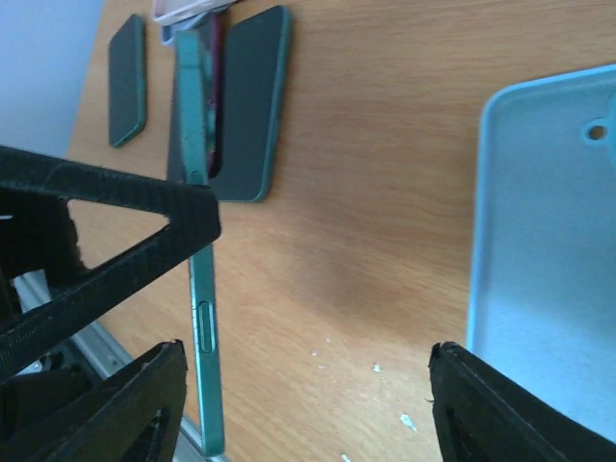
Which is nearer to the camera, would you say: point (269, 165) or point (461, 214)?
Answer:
point (461, 214)
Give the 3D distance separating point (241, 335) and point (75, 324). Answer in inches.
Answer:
7.0
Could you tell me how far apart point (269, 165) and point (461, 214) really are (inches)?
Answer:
5.3
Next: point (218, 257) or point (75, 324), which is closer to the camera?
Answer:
point (75, 324)
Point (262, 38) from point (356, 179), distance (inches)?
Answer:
5.6
